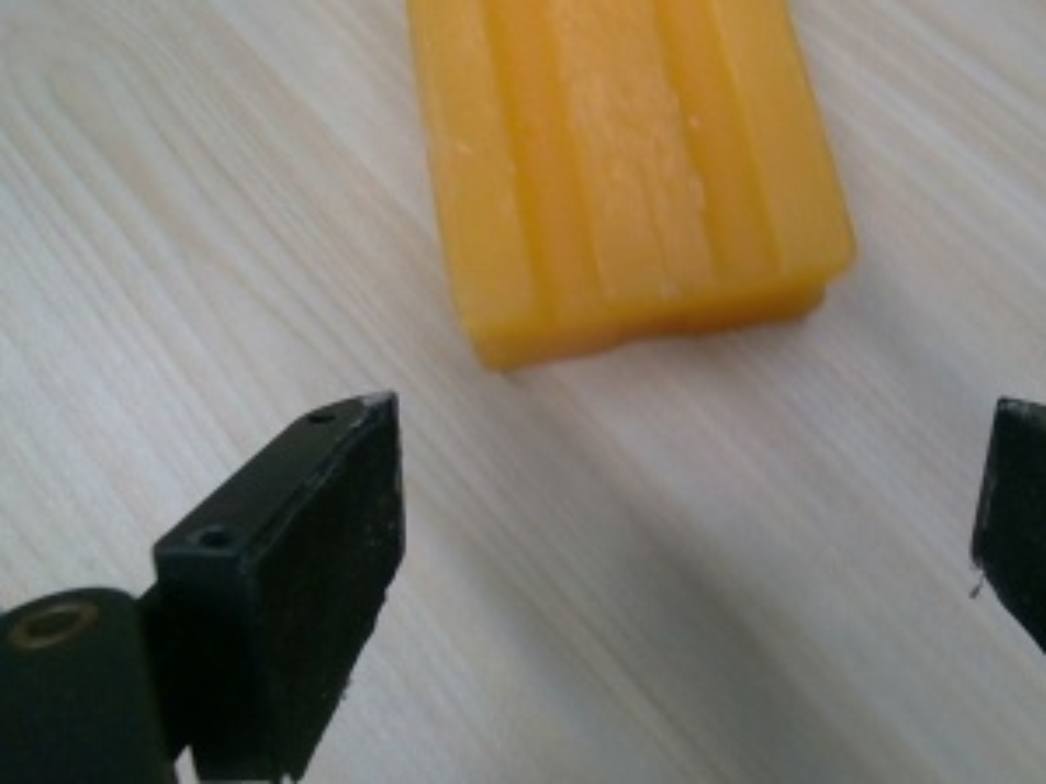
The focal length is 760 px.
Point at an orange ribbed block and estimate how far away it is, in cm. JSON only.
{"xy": [638, 194], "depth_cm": 13.4}
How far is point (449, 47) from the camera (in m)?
0.139
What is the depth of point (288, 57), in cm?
17.0
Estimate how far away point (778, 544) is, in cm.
15.3
